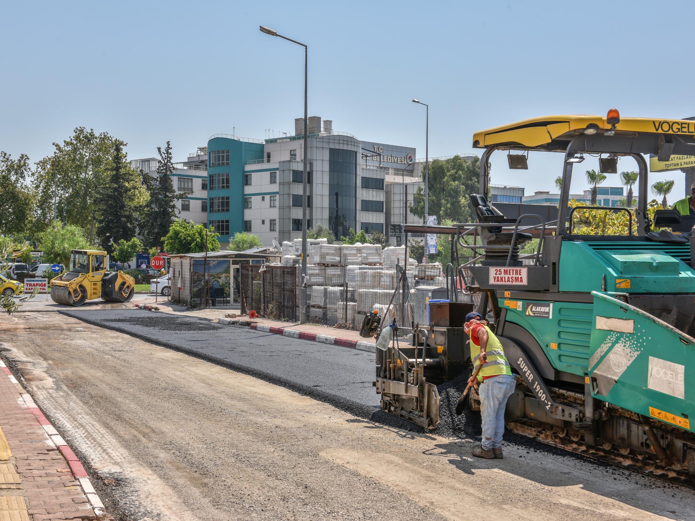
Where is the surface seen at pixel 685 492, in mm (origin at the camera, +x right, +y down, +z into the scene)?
(3063, 2107, 5915)

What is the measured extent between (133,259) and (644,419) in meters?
72.7

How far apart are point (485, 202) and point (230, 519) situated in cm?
450

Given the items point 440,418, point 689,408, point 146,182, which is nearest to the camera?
point 689,408

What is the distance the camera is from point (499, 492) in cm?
600

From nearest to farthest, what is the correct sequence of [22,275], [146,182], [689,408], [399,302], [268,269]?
[689,408], [399,302], [268,269], [22,275], [146,182]

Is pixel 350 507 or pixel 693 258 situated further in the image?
pixel 693 258

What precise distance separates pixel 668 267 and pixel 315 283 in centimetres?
1805

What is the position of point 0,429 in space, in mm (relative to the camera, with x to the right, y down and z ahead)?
(-4229, 2064, 7778)

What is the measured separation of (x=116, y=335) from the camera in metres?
19.7

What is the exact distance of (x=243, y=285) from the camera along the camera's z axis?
27.7m

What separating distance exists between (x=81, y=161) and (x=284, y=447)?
71886 millimetres

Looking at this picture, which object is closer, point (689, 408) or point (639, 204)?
point (689, 408)

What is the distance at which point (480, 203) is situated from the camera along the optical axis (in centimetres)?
762

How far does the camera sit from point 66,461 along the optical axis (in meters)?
6.60

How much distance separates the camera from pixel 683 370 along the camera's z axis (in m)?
5.44

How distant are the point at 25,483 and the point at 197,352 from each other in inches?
387

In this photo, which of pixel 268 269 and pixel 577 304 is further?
pixel 268 269

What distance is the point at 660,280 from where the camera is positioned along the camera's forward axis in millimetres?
6420

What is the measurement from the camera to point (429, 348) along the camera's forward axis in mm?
9354

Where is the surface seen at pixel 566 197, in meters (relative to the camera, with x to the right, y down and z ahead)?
(2.33, -0.67, 6.91)

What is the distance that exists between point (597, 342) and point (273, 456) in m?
3.59

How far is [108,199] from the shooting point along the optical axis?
217 ft
